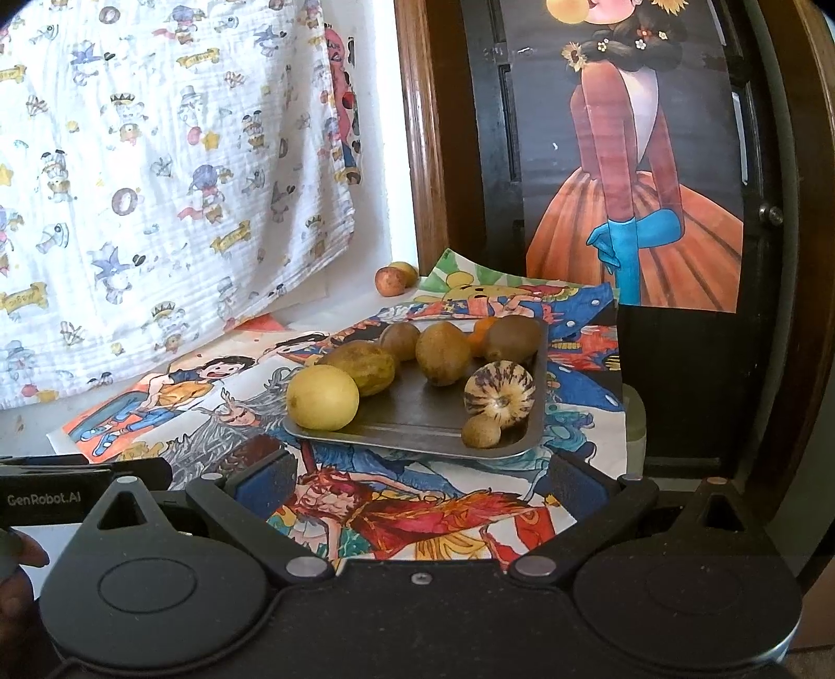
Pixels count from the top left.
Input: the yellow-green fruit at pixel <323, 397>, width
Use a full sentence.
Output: The breadth of the yellow-green fruit at pixel <323, 397> is about 5.8 centimeters.
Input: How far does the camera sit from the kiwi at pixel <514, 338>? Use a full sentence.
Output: The kiwi at pixel <514, 338> has a depth from the camera of 37.1 centimeters.
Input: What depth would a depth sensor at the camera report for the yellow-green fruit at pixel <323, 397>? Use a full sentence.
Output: The camera sees the yellow-green fruit at pixel <323, 397> at a depth of 28.7 centimeters.
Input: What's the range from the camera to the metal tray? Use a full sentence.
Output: The metal tray appears at a camera distance of 32.4 centimeters.
